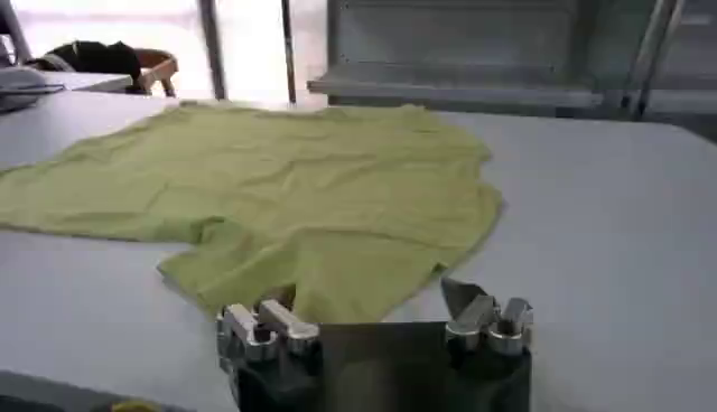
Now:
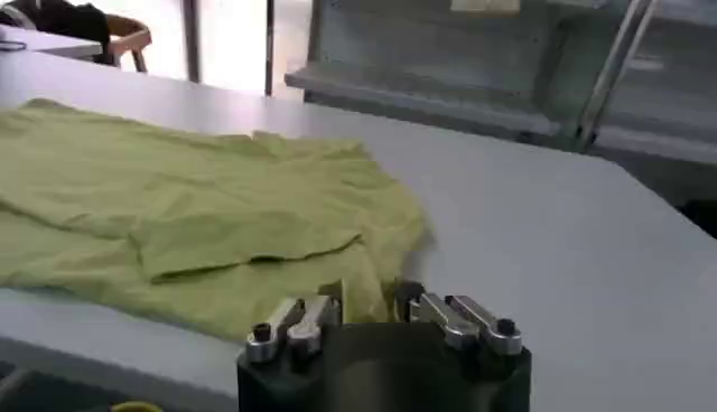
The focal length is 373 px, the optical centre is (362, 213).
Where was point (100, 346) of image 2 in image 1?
[143, 384]
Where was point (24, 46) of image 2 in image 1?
[62, 87]
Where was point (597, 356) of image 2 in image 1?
out of view
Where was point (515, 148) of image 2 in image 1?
[563, 124]
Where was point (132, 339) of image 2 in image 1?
[176, 374]
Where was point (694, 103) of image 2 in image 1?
out of view
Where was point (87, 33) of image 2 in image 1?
[120, 68]
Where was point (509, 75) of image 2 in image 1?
[539, 52]
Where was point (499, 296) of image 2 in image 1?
[580, 290]
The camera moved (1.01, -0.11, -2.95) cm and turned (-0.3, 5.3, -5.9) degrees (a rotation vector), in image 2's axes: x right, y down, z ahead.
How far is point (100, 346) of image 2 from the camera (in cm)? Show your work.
Match in image 1: (143, 384)
Lens distortion: small
With the camera's turn undone = (143, 384) rotated by (0.3, -5.3, 5.9) degrees = (77, 366)
Parallax in x = 77 − 100 = -23 px
Pixels from centre = 77 − 362 = -285 px
Depth = (focal length × move right − pixels from centre × move ahead) ÷ parallax = (373 × 1.01 − (-285) × (-2.95)) ÷ (-23) = (376.73 − 840.75) ÷ (-23) = -464.02 ÷ (-23) = 20.2 cm
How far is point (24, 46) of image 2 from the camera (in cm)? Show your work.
Match in image 1: (62, 87)
Lens distortion: small
With the camera's turn undone = (62, 87) rotated by (0.3, -5.3, 5.9) degrees = (16, 40)
Parallax in x = 16 − 24 = -8 px, too small to triangulate
Depth ≈ 78.3 cm
